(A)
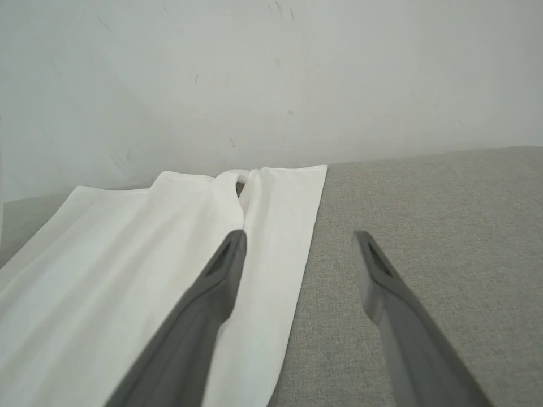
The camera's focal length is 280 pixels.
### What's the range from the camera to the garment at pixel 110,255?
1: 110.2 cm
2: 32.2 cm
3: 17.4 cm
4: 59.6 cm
2: 32.2 cm

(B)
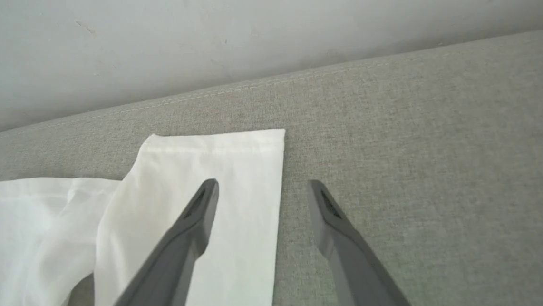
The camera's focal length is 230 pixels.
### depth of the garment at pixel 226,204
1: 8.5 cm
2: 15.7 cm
2: 15.7 cm

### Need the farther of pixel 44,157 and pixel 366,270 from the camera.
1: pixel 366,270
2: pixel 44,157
2: pixel 44,157

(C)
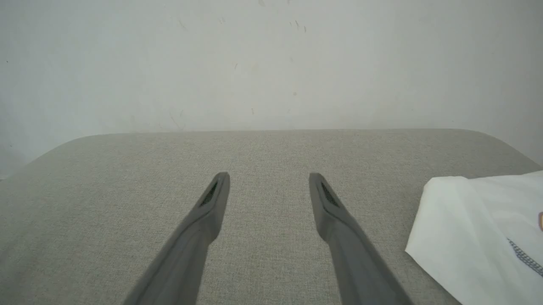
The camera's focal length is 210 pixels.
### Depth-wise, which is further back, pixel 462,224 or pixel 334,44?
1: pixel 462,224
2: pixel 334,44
2: pixel 334,44

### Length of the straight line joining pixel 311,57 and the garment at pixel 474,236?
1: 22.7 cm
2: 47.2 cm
2: 47.2 cm

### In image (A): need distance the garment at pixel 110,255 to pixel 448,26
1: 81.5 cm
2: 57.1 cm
2: 57.1 cm

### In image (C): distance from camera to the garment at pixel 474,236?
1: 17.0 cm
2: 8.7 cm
1: 17.0 cm

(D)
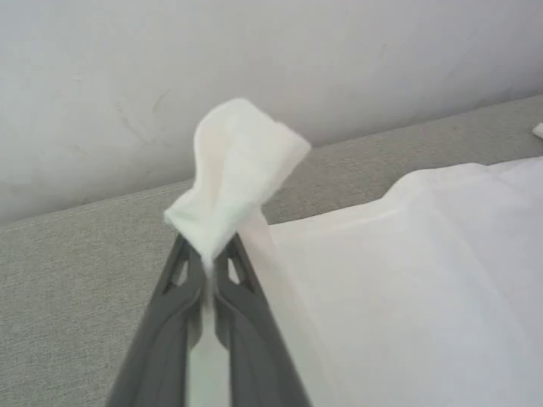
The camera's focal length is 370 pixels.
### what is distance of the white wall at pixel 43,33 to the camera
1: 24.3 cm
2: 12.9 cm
1: 24.3 cm

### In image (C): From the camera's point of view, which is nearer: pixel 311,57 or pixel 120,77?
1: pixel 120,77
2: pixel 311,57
2: pixel 311,57

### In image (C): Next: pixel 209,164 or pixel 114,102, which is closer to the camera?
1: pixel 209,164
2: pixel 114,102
1: pixel 209,164

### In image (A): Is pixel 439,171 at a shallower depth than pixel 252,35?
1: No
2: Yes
2: Yes

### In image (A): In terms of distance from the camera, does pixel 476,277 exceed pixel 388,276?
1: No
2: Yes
2: Yes

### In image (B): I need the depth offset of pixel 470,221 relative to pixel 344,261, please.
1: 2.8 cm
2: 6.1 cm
2: 6.1 cm

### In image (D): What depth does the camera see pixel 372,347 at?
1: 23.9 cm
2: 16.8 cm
1: 23.9 cm

